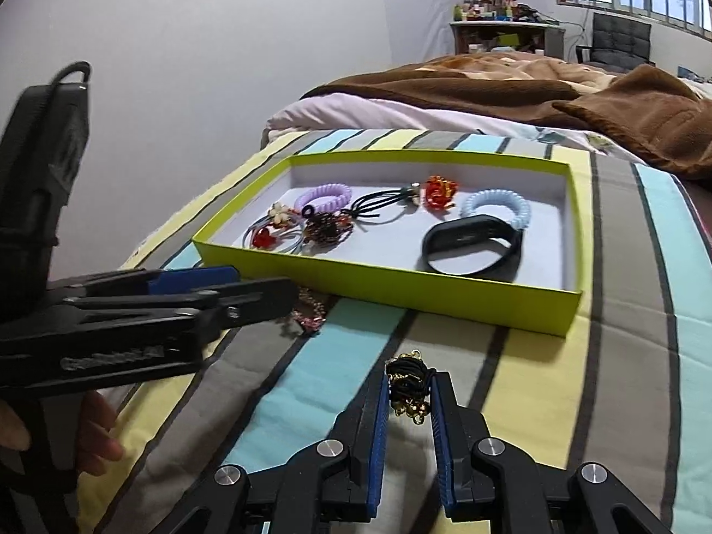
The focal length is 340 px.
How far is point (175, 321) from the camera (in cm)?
8.1
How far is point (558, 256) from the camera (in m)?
0.207
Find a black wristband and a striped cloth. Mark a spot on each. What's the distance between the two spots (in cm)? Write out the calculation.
Black wristband: at (477, 229), depth ≈ 21.1 cm
Striped cloth: at (646, 387), depth ≈ 13.4 cm
Offset across the image ≈ 11.7 cm
Depth offset = 21.1 - 13.4 = 7.7 cm
Total distance = √(offset across the image² + depth offset²) = √(11.7² + 7.7²) = 14.0 cm
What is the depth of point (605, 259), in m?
0.200
